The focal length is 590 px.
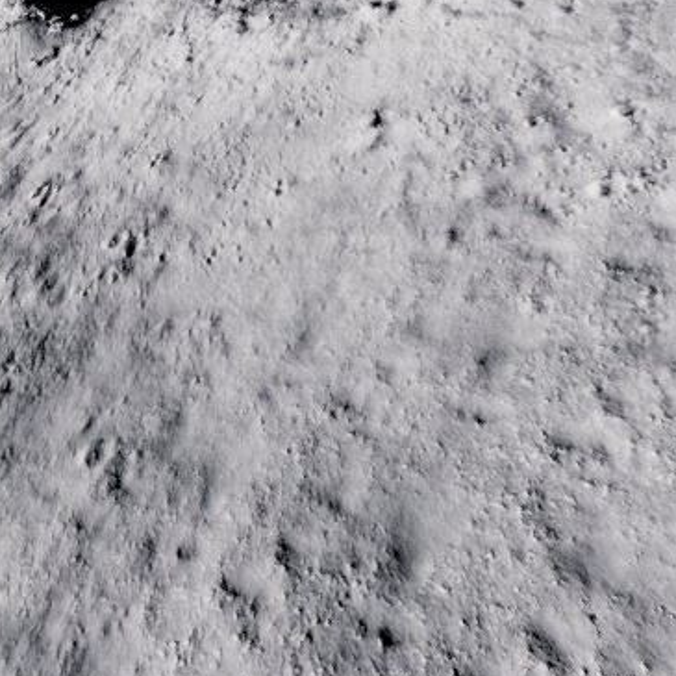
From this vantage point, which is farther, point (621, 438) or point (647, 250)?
point (647, 250)

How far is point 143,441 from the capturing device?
12.5m

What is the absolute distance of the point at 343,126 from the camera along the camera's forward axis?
19434 mm

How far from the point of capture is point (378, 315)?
1306 centimetres

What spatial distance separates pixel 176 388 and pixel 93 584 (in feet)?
15.7

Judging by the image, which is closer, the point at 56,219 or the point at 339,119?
the point at 339,119

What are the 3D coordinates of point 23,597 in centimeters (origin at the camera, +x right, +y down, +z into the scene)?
(-599, 492, 1035)

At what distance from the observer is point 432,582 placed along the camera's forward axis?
832 centimetres

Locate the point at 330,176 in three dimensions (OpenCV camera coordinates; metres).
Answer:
(-0.25, -4.37, 17.69)

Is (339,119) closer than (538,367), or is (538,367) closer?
(538,367)

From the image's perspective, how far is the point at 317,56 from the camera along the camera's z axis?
23894mm

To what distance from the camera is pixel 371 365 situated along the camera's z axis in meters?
12.1

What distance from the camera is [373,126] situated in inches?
740

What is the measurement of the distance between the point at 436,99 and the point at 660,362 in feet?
37.6

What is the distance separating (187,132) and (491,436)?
1809 cm

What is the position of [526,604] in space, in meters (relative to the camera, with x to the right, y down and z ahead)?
(2.56, 3.63, 7.68)

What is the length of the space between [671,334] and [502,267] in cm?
366

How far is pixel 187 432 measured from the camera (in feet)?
40.3

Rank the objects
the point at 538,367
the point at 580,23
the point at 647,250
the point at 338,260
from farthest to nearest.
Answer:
1. the point at 580,23
2. the point at 338,260
3. the point at 647,250
4. the point at 538,367

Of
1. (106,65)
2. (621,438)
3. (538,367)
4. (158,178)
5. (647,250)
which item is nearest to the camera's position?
(621,438)

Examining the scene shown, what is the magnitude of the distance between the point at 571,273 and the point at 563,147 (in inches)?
167

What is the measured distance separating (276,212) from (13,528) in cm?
1062

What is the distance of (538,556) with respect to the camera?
8.16 metres
